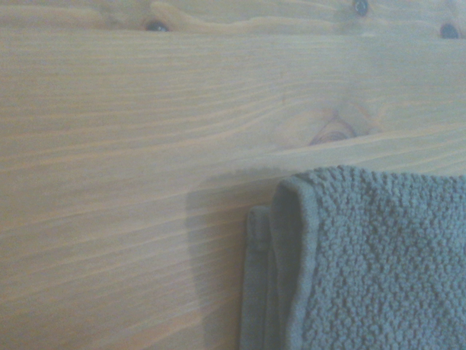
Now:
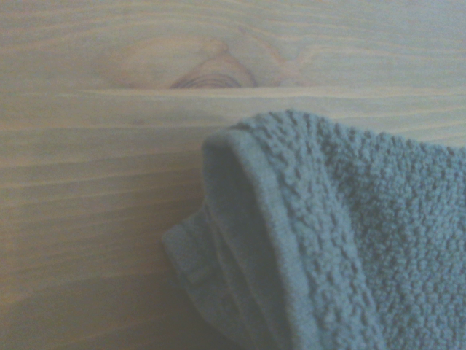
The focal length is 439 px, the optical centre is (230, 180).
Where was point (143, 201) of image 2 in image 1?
hidden
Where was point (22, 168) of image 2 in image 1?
[242, 208]
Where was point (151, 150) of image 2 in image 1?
hidden
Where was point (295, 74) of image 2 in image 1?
[376, 124]
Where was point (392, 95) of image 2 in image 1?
[434, 131]
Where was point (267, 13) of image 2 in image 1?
[358, 85]
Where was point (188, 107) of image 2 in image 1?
[320, 156]
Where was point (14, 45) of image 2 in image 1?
[231, 130]
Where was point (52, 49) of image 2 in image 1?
[249, 130]
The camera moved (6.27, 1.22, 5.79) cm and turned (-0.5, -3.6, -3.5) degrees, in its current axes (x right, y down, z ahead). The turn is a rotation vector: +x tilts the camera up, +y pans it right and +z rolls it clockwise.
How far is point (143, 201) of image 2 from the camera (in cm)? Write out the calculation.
Same point in image 1: hidden, so can't triangulate
Estimated depth ≈ 11.9 cm
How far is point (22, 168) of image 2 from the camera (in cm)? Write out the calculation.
Same point in image 1: (242, 208)
Lens distortion: small
Without the rotation = (242, 208) rotated by (0.5, 3.6, 3.5) degrees = (268, 206)
Shift in x = 268 - 22 = 246 px
Pixels from centre = 268 - 230 = 38 px
Depth = (focal length × move right - pixels from centre × move ahead) / shift = (439 × 6.27 - 38 × 5.79) / 246 = (2752.53 - 220.02) / 246 = 2532.51 / 246 = 10.3 cm
